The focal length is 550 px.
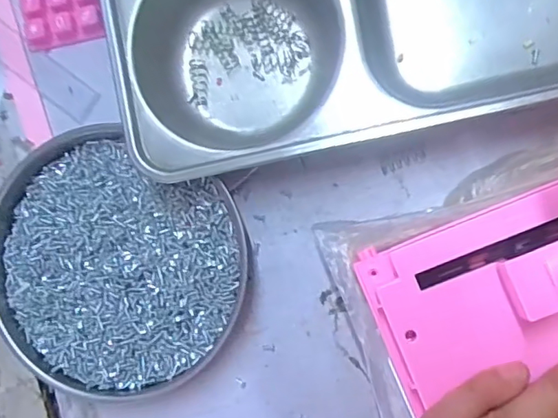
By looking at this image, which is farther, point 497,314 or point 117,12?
point 117,12

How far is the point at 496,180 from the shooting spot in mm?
246

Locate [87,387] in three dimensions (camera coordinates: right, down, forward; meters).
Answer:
(-0.099, 0.092, 0.280)

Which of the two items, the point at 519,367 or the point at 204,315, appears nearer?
the point at 519,367

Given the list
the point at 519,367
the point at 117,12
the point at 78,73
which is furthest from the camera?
the point at 78,73

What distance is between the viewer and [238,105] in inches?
11.56

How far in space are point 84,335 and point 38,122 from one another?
120 mm

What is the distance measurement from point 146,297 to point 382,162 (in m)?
0.142

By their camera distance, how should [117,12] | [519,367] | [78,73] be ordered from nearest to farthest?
[519,367] < [117,12] < [78,73]

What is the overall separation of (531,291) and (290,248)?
12.3 cm

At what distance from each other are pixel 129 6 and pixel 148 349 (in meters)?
0.170

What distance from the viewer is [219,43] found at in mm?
293

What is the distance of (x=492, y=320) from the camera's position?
21.4 cm

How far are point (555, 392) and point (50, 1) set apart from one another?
1.006 feet

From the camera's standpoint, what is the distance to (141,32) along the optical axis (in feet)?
0.917

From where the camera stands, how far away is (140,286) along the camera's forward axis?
294 millimetres

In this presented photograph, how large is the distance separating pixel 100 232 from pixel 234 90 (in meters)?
0.104

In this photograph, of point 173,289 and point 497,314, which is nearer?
point 497,314

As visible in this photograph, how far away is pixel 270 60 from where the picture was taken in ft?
0.953

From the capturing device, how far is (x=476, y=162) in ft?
0.893

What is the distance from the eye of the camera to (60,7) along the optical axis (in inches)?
12.01

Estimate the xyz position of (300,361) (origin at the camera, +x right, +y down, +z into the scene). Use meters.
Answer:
(0.011, 0.080, 0.282)

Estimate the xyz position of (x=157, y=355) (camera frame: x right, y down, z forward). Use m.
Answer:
(-0.063, 0.076, 0.284)
